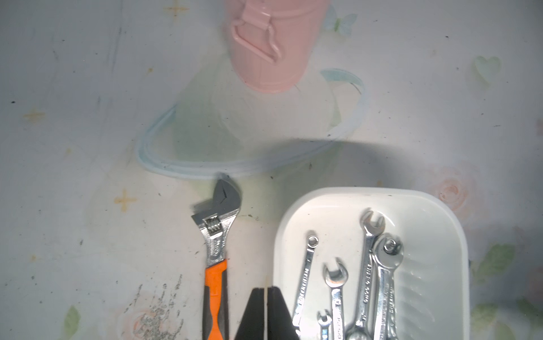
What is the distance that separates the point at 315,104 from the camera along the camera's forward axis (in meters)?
0.229

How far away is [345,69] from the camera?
23.3 centimetres

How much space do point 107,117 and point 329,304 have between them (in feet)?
1.069

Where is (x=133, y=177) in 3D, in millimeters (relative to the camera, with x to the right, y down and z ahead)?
(-151, -2, 218)

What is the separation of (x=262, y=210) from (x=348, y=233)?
0.105 metres

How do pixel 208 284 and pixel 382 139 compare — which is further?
pixel 382 139

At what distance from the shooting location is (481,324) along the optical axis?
22.8 centimetres

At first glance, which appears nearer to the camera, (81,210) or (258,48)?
(258,48)

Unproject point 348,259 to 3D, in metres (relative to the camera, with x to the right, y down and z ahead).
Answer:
(0.097, 0.087, 0.223)

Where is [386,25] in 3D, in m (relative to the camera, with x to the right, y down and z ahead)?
(0.151, -0.181, 0.238)

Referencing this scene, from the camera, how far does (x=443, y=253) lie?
0.177 meters

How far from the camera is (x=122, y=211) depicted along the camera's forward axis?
21.6 cm

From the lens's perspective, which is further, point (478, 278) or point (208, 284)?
point (478, 278)

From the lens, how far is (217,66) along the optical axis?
0.226m

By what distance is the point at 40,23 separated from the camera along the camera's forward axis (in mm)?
221

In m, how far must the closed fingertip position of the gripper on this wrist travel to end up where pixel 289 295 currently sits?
0.144

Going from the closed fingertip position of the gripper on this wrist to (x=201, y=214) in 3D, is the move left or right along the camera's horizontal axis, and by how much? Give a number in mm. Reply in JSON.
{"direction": "left", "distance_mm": 71}

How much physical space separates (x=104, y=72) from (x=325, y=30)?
10.52 inches

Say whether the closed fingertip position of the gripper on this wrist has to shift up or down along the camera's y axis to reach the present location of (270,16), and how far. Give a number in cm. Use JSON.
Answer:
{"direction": "up", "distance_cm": 15.0}

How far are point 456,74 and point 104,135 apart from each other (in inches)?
17.02

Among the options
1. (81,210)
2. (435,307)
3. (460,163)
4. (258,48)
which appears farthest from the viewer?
(460,163)

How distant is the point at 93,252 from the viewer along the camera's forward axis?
0.213 metres

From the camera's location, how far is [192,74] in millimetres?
224

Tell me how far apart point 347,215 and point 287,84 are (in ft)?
0.516

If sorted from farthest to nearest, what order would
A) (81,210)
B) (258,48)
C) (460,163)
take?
1. (460,163)
2. (81,210)
3. (258,48)

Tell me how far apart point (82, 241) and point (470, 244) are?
456 mm

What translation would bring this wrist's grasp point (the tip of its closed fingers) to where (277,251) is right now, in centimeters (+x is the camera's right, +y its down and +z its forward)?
(0.9, 0.4, 6.0)
